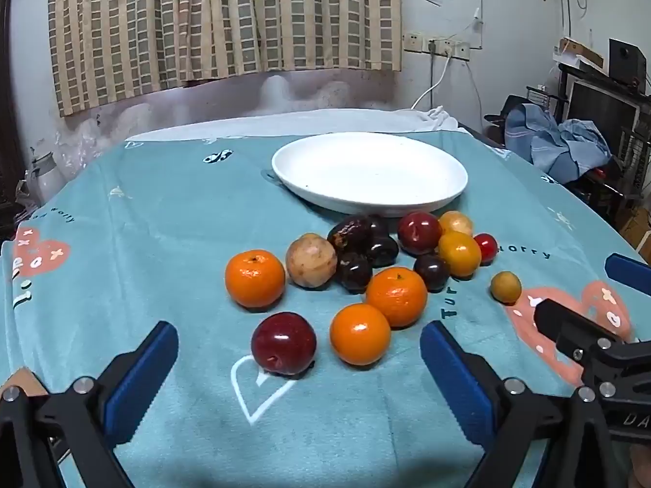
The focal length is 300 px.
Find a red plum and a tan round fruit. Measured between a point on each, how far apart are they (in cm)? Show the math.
Red plum: pixel (283, 343), depth ≈ 16.2 cm
Tan round fruit: pixel (312, 260), depth ≈ 22.2 cm
Offset in the image plane ≈ 4.7 cm
Depth offset = 22.2 - 16.2 = 6.0 cm
Total distance = √(offset in the image plane² + depth offset²) = √(4.7² + 6.0²) = 7.6 cm
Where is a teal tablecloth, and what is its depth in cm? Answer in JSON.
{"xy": [180, 231], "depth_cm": 31.2}
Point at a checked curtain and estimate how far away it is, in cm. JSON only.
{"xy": [225, 6], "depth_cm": 77.2}
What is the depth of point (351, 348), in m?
0.17
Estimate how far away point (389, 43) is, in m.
0.90
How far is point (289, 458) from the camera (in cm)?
12.6
